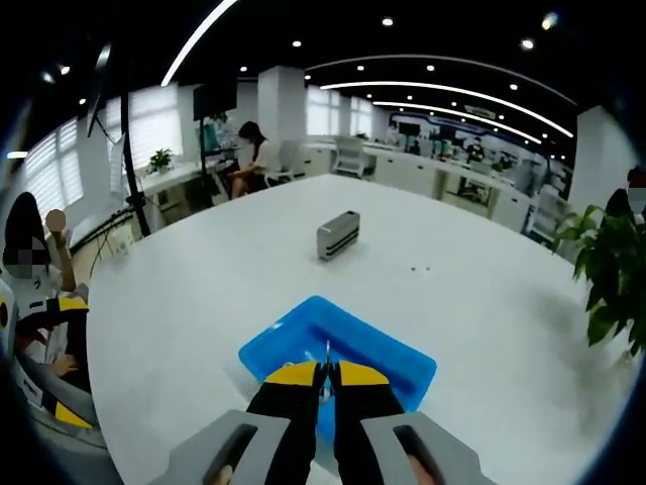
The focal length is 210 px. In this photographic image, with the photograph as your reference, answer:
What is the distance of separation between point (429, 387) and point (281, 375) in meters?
0.210

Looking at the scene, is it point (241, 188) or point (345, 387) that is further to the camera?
point (241, 188)

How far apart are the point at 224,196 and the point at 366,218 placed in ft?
6.520

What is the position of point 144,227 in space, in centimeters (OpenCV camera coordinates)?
(-73.3, -12.2, 63.4)

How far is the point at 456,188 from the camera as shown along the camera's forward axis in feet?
11.745

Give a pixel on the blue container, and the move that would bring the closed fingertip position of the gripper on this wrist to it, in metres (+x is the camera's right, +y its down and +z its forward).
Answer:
(347, 348), offset (0.023, 0.049, 0.120)

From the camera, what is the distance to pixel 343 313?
0.236 metres

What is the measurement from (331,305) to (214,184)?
2221 mm

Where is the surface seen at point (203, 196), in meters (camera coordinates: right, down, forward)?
(-1.419, -0.714, 2.131)

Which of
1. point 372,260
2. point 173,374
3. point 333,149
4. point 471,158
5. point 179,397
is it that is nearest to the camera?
point 179,397

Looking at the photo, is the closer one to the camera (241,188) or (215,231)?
(215,231)

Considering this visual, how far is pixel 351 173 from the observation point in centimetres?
276.1

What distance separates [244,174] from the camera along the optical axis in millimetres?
1913

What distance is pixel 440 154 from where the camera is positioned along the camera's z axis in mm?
4124

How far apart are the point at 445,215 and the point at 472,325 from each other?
0.499 metres

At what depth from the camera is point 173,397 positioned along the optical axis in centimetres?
16.7

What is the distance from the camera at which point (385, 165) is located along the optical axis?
240.4cm

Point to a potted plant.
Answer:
[611, 273]

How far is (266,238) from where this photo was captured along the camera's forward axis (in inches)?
19.14
